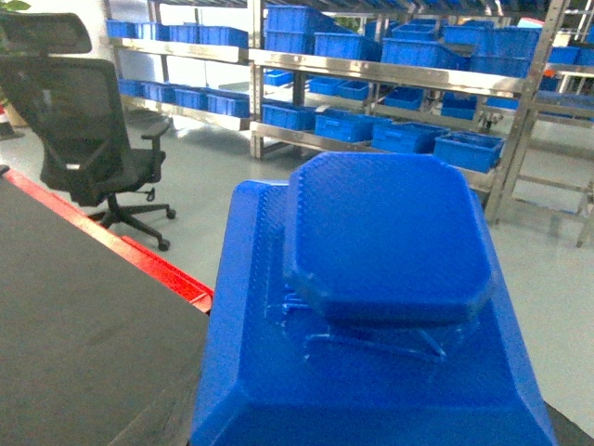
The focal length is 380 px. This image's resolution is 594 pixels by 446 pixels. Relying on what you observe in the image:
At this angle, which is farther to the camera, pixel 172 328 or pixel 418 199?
pixel 172 328

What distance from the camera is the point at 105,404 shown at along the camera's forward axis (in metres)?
0.372

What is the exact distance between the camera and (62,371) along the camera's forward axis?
404mm

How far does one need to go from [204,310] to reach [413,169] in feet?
1.597

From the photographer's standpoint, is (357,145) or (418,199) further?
(357,145)

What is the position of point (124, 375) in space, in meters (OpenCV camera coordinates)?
(-0.195, 0.156, 0.404)

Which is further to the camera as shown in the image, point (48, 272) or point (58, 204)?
point (58, 204)

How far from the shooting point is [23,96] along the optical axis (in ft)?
5.029

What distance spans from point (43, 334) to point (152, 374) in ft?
0.518

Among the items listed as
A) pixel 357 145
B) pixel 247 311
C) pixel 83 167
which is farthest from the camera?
pixel 357 145

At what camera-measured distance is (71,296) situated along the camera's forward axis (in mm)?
513

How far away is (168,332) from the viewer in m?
0.464

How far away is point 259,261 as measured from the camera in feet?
0.216

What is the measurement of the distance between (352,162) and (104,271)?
593mm

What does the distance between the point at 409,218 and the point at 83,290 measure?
22.68 inches

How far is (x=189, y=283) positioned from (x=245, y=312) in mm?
523

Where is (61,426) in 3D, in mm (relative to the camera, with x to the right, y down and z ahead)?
(-228, 182, 351)

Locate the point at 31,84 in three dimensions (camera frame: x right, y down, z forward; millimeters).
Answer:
(-1101, -594, 1503)

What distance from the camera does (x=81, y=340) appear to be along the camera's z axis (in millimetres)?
443

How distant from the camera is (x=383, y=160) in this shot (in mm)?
69

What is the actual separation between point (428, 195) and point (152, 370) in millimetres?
428

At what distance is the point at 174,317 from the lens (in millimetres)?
486

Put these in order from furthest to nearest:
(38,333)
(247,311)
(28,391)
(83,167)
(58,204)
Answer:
(83,167)
(58,204)
(38,333)
(28,391)
(247,311)
